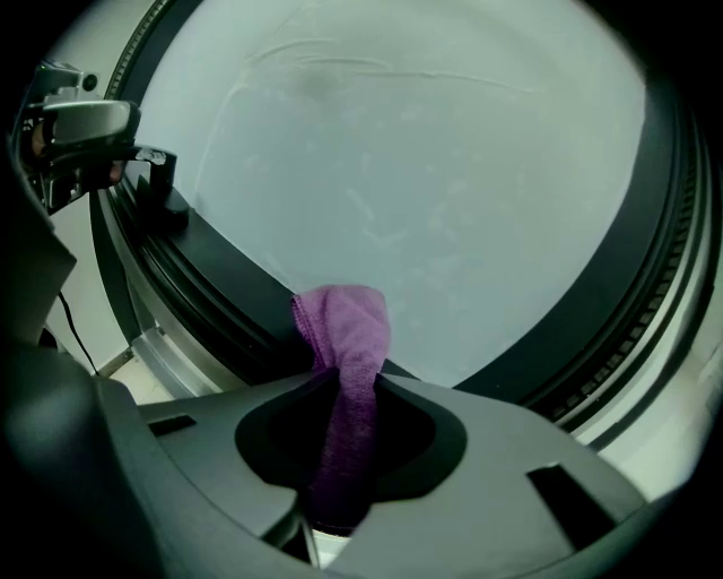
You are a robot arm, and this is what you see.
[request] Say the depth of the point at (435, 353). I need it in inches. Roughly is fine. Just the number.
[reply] 6
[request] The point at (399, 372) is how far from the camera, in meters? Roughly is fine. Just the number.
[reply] 0.17
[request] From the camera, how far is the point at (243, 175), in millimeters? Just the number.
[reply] 121
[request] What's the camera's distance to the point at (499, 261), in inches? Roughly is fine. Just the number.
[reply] 4
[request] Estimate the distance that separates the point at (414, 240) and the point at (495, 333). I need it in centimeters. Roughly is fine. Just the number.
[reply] 12
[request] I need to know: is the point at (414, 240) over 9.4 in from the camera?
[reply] nope
